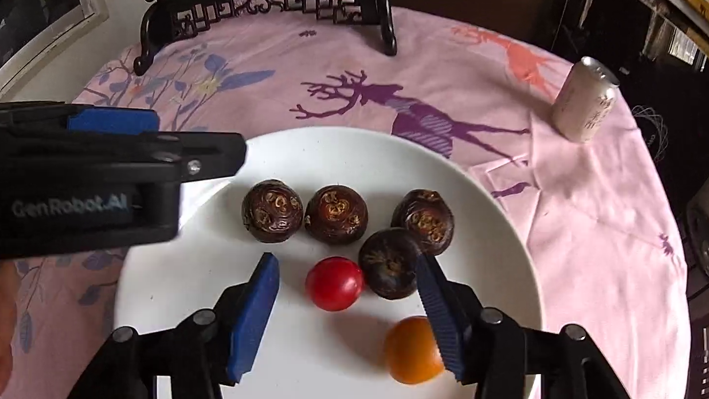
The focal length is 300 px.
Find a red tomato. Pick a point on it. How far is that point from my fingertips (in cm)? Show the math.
Where the fingertips would meet: at (352, 265), depth: about 12.9 cm
Red tomato: at (334, 284), depth: about 14.8 cm
Ahead = object depth - fingertip depth = 14.8 - 12.9 = 1.9 cm
Right of the fingertips: about -0.9 cm
Down from the fingertips: about 1.6 cm
Straight-line distance = sqrt(ahead^2 + right^2 + down^2) = sqrt(1.9^2 + (-0.9)^2 + 1.6^2) = 2.6 cm
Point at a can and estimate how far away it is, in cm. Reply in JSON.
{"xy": [586, 100], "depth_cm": 23.8}
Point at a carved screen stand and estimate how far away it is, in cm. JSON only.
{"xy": [276, 5], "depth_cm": 37.3}
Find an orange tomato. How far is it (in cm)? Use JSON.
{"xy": [413, 350], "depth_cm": 12.7}
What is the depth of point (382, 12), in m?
0.352
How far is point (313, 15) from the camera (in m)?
0.440
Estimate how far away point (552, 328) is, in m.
0.155
